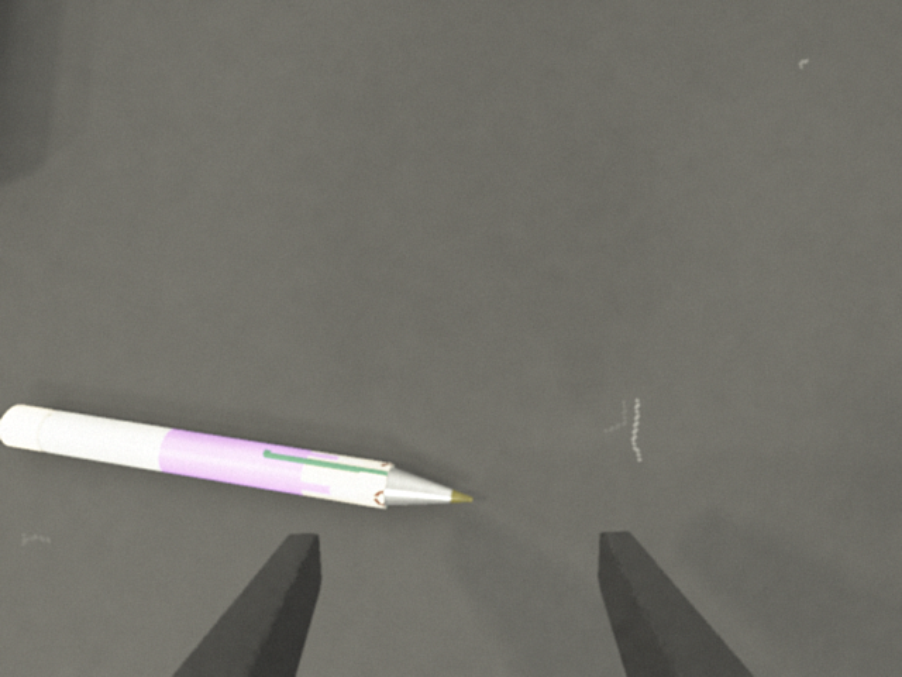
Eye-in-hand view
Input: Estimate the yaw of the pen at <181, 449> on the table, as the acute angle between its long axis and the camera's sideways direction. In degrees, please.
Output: around 10°
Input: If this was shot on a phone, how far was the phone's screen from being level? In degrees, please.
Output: around 22°
